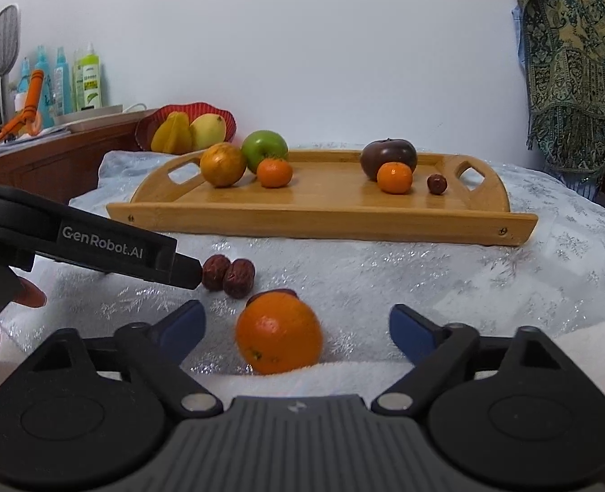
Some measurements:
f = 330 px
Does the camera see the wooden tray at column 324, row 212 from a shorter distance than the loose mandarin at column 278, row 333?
no

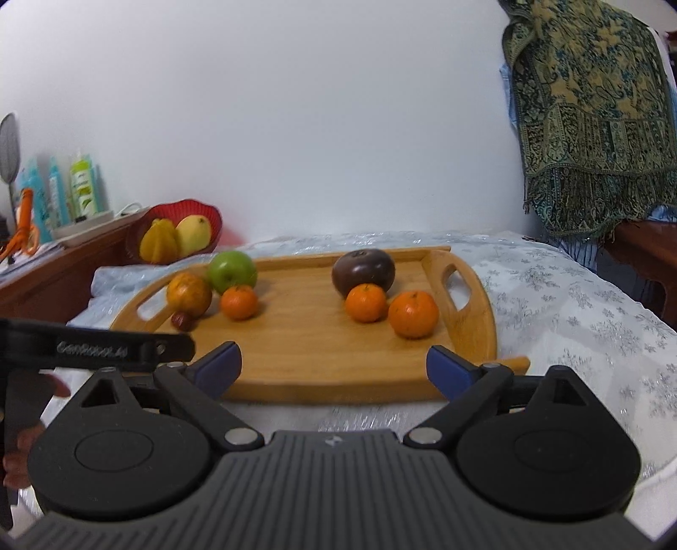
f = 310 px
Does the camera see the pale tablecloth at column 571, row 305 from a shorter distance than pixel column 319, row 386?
no

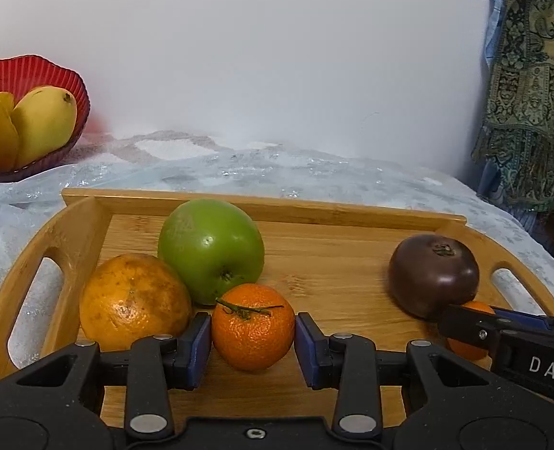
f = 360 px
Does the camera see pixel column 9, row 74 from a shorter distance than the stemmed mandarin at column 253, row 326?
no

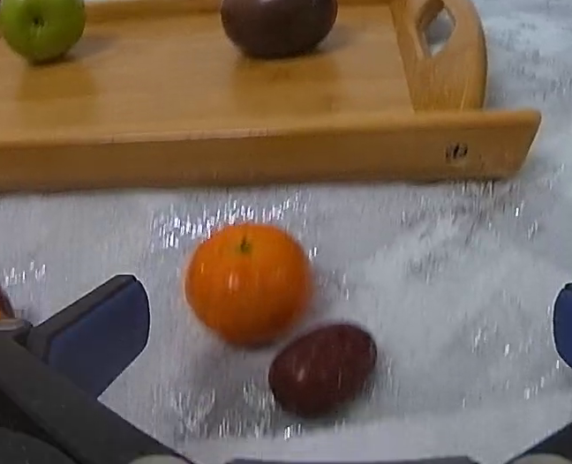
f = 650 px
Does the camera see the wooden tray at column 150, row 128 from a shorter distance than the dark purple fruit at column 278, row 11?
yes

